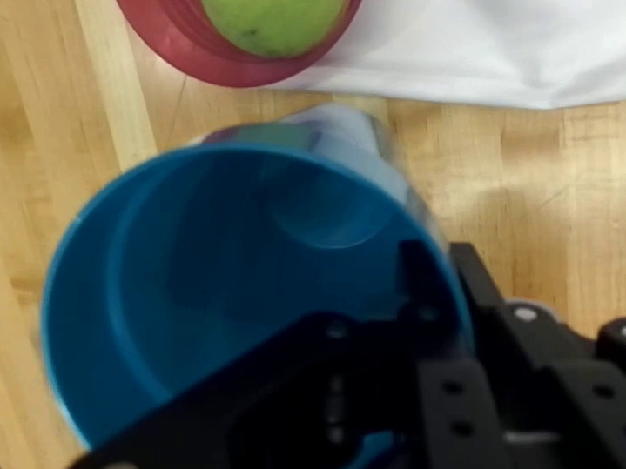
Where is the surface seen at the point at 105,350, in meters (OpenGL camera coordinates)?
(-0.055, -0.031, -0.172)

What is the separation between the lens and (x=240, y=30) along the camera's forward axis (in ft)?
0.83

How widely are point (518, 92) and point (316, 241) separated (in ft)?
0.40

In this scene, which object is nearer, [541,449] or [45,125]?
[541,449]

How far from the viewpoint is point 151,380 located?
18.3 centimetres

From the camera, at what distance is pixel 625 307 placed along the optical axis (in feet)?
1.04

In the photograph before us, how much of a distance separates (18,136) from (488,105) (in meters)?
0.27

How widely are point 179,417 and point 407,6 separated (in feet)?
0.80

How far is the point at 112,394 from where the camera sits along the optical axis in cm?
17.0

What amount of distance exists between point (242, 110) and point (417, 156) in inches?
3.69

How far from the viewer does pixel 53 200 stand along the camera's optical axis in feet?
1.26

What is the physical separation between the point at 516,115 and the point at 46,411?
366 millimetres

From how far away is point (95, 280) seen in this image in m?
0.17

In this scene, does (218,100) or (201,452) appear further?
(218,100)

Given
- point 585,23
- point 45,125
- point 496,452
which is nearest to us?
point 496,452

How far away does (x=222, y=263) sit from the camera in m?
0.22

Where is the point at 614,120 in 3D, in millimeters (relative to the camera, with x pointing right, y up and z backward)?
(137, 52, -286)

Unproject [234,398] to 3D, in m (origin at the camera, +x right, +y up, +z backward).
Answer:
(-0.012, -0.025, -0.100)

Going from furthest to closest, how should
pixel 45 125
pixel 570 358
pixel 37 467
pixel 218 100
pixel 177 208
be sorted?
1. pixel 37 467
2. pixel 45 125
3. pixel 218 100
4. pixel 177 208
5. pixel 570 358

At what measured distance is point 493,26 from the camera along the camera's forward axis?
0.28m

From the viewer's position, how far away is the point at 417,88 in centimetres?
30.2

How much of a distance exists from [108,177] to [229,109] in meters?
0.09

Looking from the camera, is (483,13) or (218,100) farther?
(218,100)
